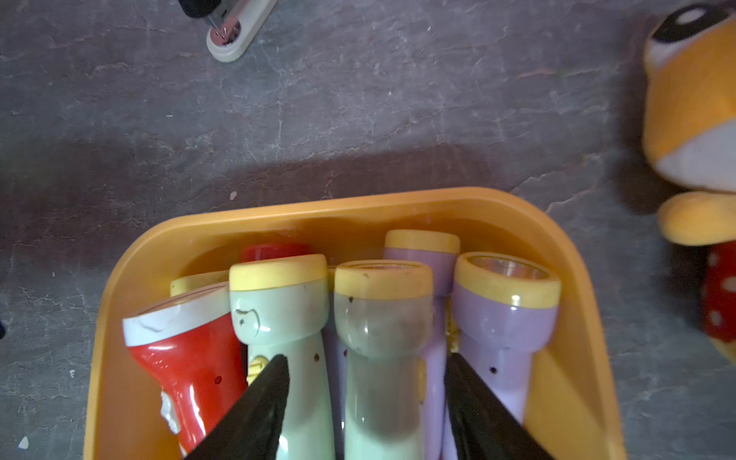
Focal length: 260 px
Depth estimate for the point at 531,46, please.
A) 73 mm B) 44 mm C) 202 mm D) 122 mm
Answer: C)
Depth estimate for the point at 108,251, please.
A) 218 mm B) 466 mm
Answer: A)
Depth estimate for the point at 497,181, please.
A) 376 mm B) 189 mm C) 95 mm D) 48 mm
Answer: B)
